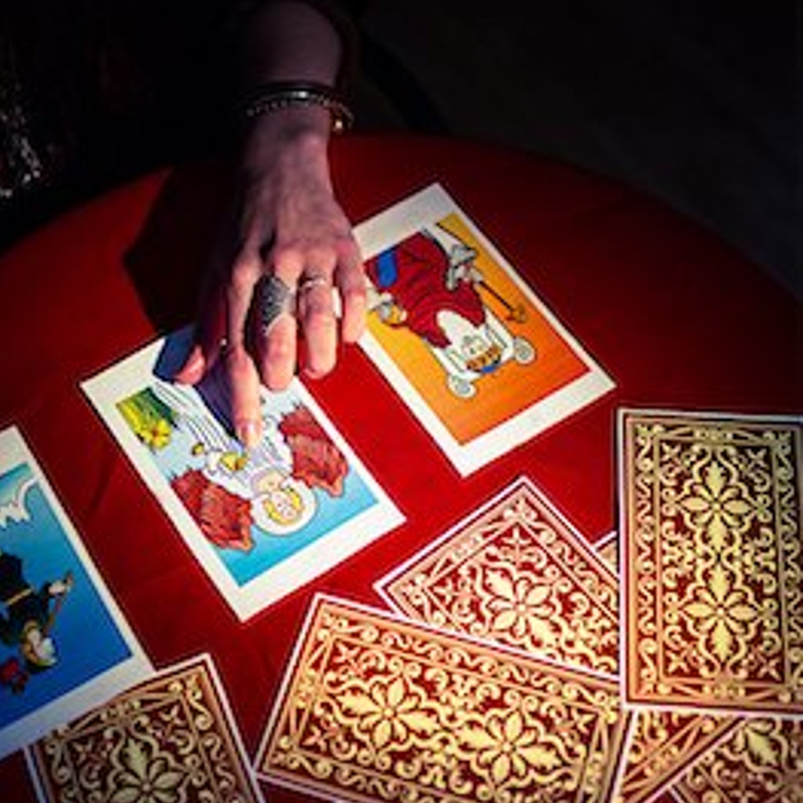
The tarot card with blue background seen at [236, 483] is roughly 0.08 m across.
The longest side of the tarot card with blue background seen at [236, 483] is approximately 0.12 m.
From the viewpoint of this photo, the tarot card with blue background seen at [236, 483] is 0.70 m away.
